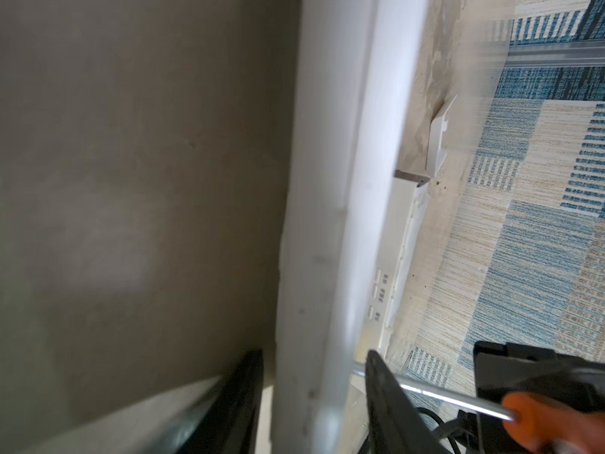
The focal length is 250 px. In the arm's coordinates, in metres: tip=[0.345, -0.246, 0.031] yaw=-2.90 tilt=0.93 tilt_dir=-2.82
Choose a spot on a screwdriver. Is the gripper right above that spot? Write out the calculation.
Screwdriver: pixel (528, 416)
Spot straight below the gripper: (274, 342)
Gap right in the image ~ 0.061 m
Gap up in the image ~ -0.035 m
Image right, in the arm's axes = (cos(yaw), sin(yaw)) = (cos(-2.90), sin(-2.90)) = (-0.971, -0.239)
Image up, in the arm's axes = (-sin(yaw), cos(yaw)) = (0.239, -0.971)
Move = gap right * image right + gap up * image up = 0.061 * (-0.971, -0.239) + (-0.035) * (0.239, -0.971) = (-0.068, 0.019) m
Target = tip + move = (0.345, -0.246) + (-0.068, 0.019) = (0.277, -0.227) m
Distance to move = sqrt((-0.068)**2 + 0.019**2) = 0.071 m
Lined up (within 0.02 m)? 0.071 >= 0.02, so no
